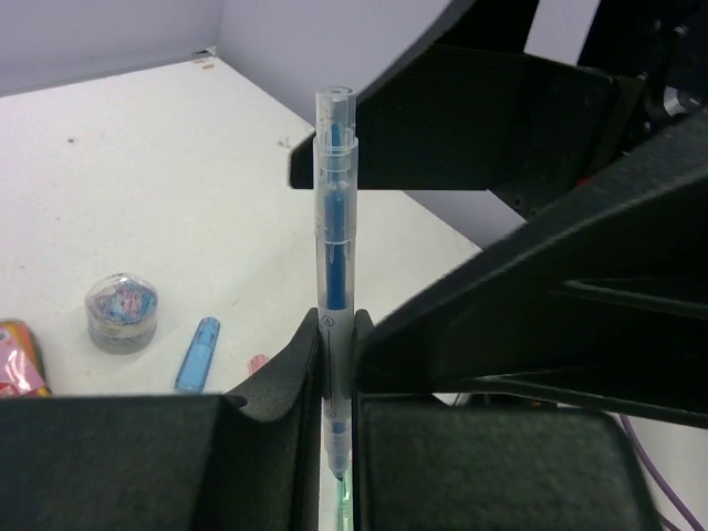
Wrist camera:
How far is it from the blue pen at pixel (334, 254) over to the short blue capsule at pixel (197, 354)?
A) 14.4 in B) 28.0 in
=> A) 14.4 in
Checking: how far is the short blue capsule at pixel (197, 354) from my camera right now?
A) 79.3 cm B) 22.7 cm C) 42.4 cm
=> C) 42.4 cm
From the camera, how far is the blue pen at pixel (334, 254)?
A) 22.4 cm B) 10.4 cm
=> B) 10.4 cm
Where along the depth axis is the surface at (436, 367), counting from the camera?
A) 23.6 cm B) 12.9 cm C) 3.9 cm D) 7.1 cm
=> D) 7.1 cm
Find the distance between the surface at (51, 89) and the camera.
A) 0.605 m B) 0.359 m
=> A) 0.605 m
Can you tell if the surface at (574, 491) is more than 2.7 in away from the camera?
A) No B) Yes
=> A) No
